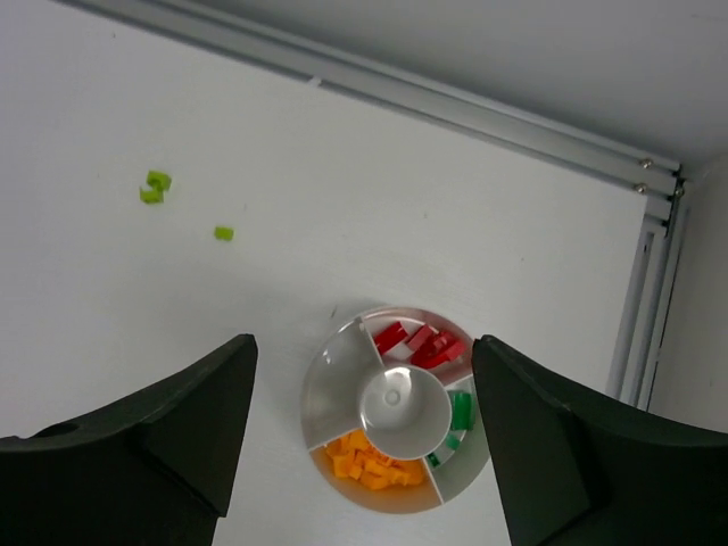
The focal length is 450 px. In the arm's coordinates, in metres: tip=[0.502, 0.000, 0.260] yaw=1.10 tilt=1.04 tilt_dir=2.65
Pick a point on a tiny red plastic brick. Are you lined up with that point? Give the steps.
Tiny red plastic brick: pixel (425, 332)
Going straight down, the gripper lands at: (355, 352)
Offset right in the picture ≈ 0.059 m
Offset up in the picture ≈ 0.018 m
Picture right, in the arm's axes = (cos(yaw), sin(yaw)) = (cos(1.10), sin(1.10)) = (0.454, 0.891)
Picture up, in the arm's axes = (-sin(yaw), cos(yaw)) = (-0.891, 0.454)
Move = offset right × picture right + offset up × picture up = 0.059 × (0.454, 0.891) + 0.018 × (-0.891, 0.454) = (0.011, 0.061) m
Goal = tip + move = (0.502, 0.000) + (0.011, 0.061) = (0.513, 0.061) m
Length of the move = √(0.011² + 0.061²) = 0.062 m
Lined up (within 0.02 m)? 0.062 ≥ 0.02, so no
